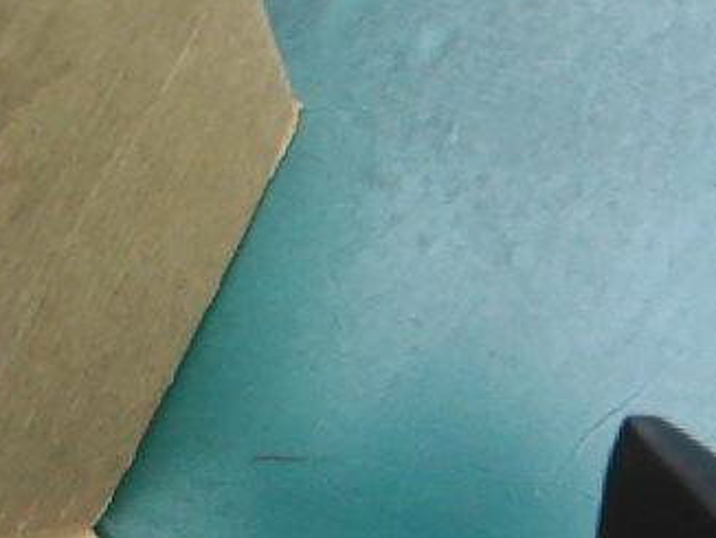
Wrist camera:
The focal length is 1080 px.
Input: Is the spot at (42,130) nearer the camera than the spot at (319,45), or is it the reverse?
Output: The spot at (42,130).
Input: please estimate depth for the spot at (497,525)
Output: 229 mm.
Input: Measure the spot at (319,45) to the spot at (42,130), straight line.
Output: 129 mm.
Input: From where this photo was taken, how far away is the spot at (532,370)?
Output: 232 mm.
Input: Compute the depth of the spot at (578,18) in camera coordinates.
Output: 241 mm.
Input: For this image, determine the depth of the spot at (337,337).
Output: 234 mm.
